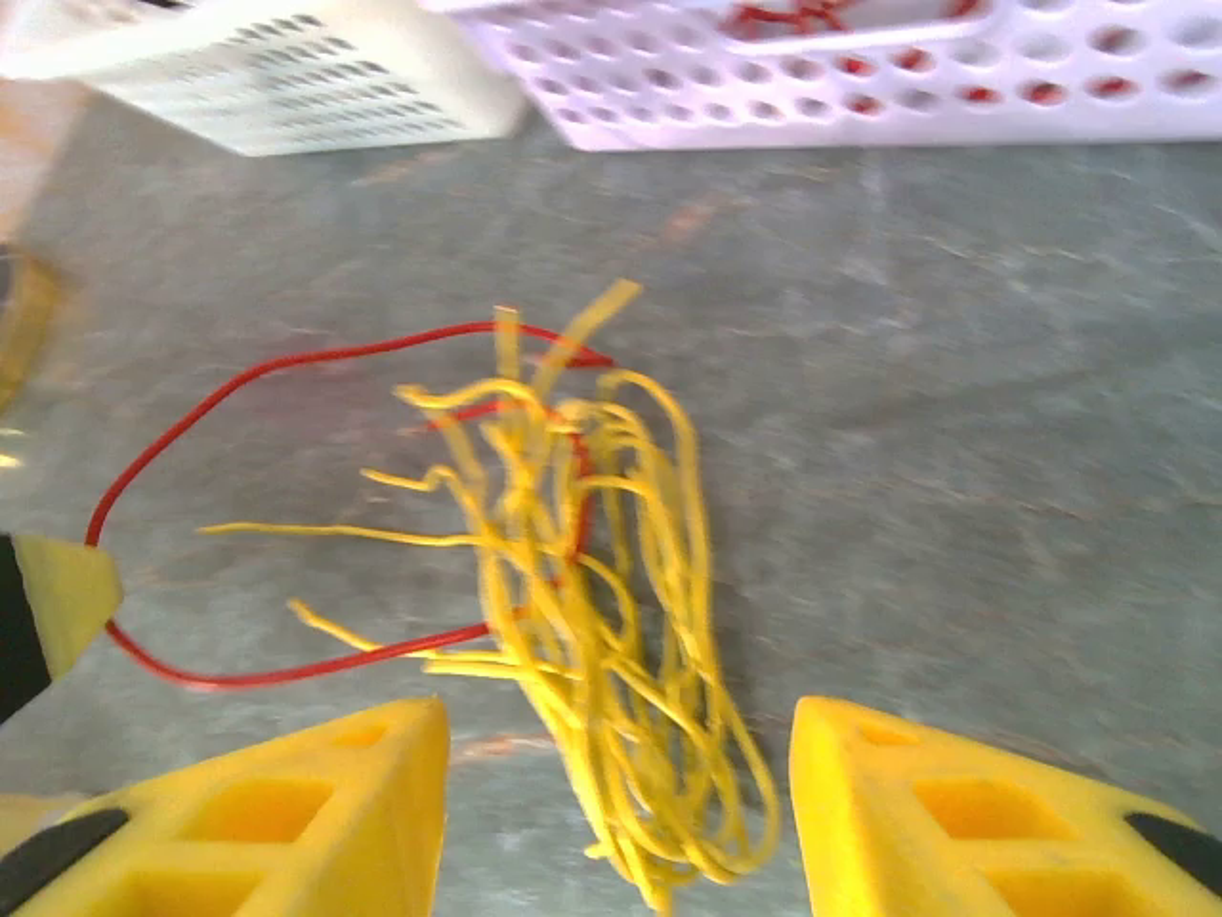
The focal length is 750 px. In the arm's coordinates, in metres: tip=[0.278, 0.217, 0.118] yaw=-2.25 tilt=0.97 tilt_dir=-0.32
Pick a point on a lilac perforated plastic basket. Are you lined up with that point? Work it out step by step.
Lilac perforated plastic basket: pixel (631, 75)
Where the gripper would land, going straight down: (819, 761)
Offset right in the image ≈ -0.024 m
Offset up in the image ≈ 0.194 m
Image right, in the arm's axes = (cos(yaw), sin(yaw)) = (cos(-2.25), sin(-2.25)) = (-0.628, -0.778)
Image up, in the arm's axes = (-sin(yaw), cos(yaw)) = (0.778, -0.628)
Move = offset right * image right + offset up * image up = -0.024 * (-0.628, -0.778) + 0.194 * (0.778, -0.628) = (0.166, -0.103) m
New position = tip + move = (0.278, 0.217) + (0.166, -0.103) = (0.444, 0.114) m
Length of the move = sqrt(0.166^2 + (-0.103)^2) = 0.195 m
Lined up (within 0.02 m)? 0.195 >= 0.02, so no
